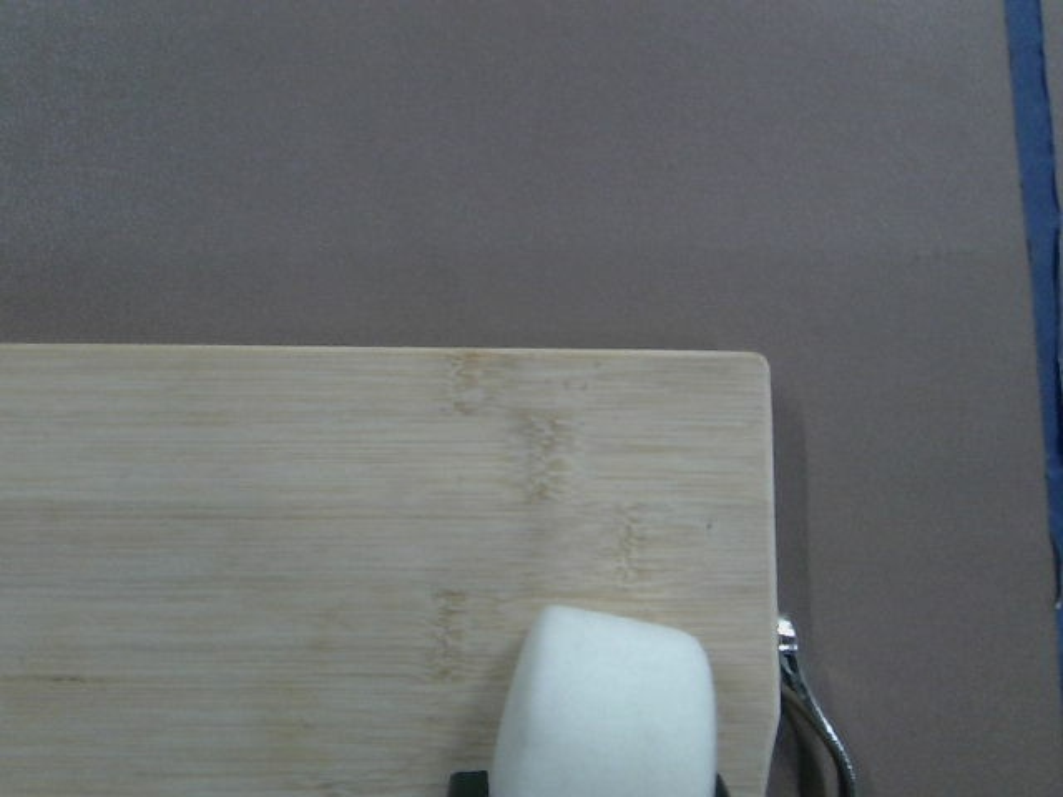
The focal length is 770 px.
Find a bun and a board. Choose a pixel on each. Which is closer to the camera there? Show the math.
Bun: at (600, 704), depth: about 13.5 cm
Board: at (333, 530), depth: about 16.7 cm
Compare the depths: 13.5 < 16.7
Closer to the camera: bun
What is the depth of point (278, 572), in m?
0.165
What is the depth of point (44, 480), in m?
0.167
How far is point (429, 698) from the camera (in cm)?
16.3
